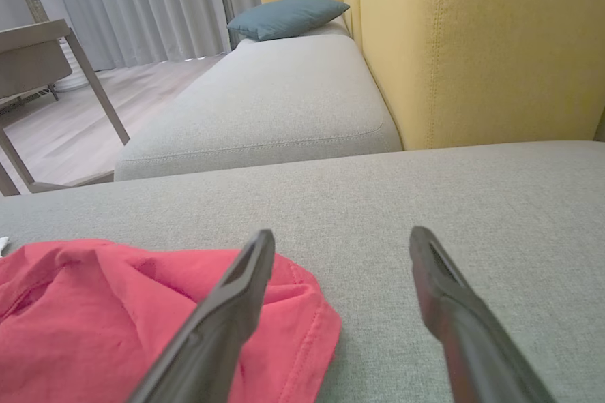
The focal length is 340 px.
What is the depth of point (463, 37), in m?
0.463
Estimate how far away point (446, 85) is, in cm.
50.8
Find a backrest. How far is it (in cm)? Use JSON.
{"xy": [489, 18], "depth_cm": 44.5}
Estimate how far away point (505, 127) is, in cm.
53.1
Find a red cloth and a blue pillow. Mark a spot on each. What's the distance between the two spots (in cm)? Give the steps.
Red cloth: pixel (77, 306), depth ≈ 20.0 cm
Blue pillow: pixel (283, 18), depth ≈ 151.7 cm
Gap across the image ≈ 94.2 cm
Depth gap = 151.7 - 20.0 = 131.7 cm
Straight-line distance = √(gap across the image² + depth gap²) = √(94.2² + 131.7²) = 161.9 cm
